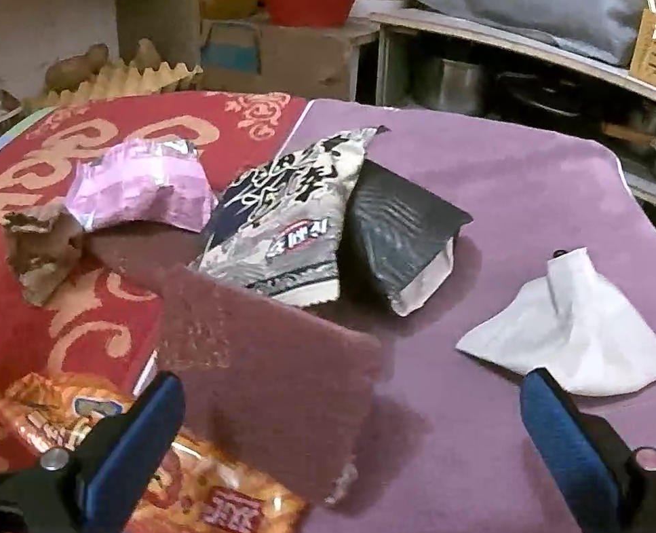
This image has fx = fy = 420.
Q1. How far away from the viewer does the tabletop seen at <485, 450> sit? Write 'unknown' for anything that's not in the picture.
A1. 14.6 cm from the camera.

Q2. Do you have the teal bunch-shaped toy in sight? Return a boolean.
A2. false

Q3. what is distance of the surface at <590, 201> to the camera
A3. That's 29.3 cm.

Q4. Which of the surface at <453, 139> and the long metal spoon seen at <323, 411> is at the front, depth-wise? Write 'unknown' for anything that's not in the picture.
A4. unknown

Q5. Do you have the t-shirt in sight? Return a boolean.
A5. false

